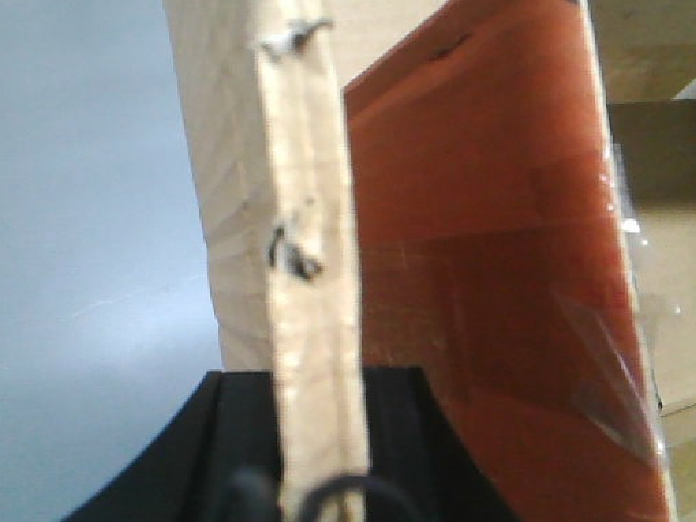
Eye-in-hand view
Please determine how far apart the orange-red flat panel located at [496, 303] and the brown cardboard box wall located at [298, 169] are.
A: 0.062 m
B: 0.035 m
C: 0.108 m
C
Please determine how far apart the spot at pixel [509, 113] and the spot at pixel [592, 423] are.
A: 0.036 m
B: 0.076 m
B
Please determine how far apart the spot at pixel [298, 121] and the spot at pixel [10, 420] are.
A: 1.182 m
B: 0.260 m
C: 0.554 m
A
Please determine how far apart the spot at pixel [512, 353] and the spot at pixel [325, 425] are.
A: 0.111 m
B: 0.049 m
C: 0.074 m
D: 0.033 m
A
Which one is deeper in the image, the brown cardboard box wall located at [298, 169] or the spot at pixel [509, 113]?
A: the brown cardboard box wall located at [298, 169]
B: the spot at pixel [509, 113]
B
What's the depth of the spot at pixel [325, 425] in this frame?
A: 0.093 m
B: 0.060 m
A
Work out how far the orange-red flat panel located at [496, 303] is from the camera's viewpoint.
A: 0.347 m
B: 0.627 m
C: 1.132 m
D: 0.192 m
D
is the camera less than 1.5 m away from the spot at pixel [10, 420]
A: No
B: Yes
B
